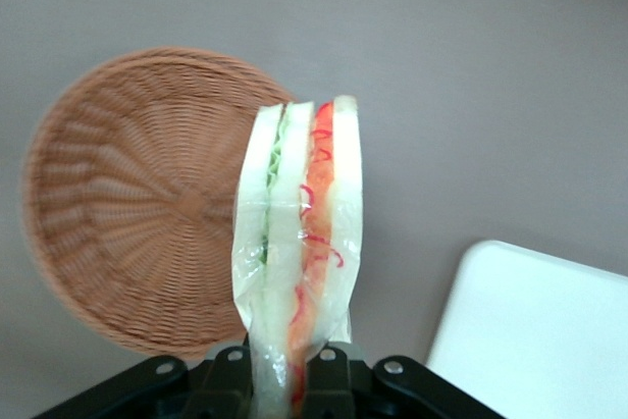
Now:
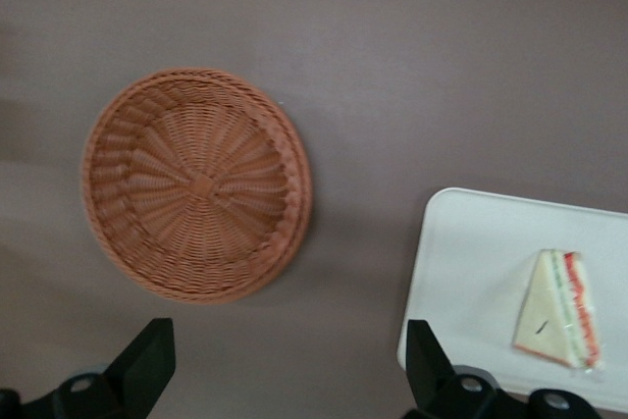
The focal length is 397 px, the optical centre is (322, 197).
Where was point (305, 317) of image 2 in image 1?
hidden
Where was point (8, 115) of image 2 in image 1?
out of view
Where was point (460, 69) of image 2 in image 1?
[522, 103]
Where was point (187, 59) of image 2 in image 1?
[189, 39]
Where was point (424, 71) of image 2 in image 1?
[481, 99]
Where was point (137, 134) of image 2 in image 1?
[110, 125]
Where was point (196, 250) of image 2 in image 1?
[169, 283]
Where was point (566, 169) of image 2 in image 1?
[622, 234]
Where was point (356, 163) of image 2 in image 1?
[386, 198]
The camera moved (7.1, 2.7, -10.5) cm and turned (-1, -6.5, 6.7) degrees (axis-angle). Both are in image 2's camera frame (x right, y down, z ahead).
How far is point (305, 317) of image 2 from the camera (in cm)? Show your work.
Match in image 1: hidden, so can't triangulate
Depth ≈ 55.4 cm
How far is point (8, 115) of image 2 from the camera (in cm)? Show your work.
Match in image 1: out of view, so can't triangulate
Depth ≈ 54.8 cm
